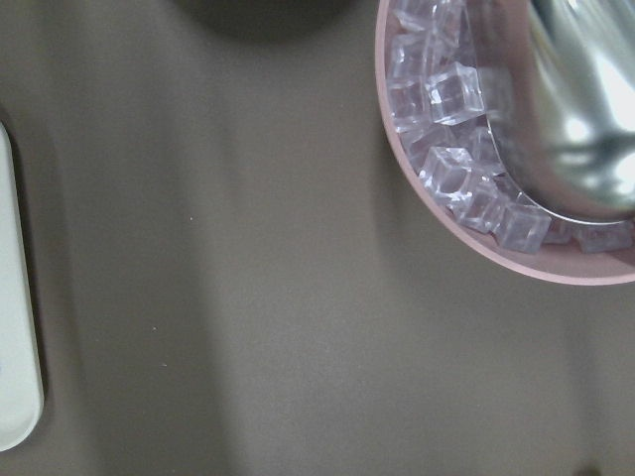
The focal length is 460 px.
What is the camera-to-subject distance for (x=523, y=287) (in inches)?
11.94

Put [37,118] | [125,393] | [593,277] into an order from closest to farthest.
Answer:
[593,277], [37,118], [125,393]

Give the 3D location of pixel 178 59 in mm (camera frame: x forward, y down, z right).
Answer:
(272, -106, -83)

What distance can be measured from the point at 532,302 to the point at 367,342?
11.3cm

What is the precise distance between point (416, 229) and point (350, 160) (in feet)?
0.201

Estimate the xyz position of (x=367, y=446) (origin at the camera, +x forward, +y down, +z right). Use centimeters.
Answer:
(31.3, 14.4, 3.4)

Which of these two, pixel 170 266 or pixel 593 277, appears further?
pixel 170 266

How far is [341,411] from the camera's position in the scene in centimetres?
30.8

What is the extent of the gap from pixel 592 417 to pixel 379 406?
15.2 cm

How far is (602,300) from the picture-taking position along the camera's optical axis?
308 mm

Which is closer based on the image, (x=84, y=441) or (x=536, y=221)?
(x=536, y=221)

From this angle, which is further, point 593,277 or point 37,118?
point 37,118

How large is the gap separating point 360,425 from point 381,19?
25.1 cm

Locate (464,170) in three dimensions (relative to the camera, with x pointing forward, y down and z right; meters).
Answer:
(0.220, -0.032, 0.071)

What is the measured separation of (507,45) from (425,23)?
40 mm

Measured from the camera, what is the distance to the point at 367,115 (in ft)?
0.927

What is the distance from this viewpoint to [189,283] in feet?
0.955

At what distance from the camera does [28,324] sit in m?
0.287

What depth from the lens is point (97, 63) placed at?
0.887 ft

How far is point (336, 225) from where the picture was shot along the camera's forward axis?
0.954 feet

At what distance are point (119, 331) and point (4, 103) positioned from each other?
15.4cm

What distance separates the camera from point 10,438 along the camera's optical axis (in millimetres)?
297

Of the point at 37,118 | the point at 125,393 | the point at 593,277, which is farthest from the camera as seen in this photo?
the point at 125,393
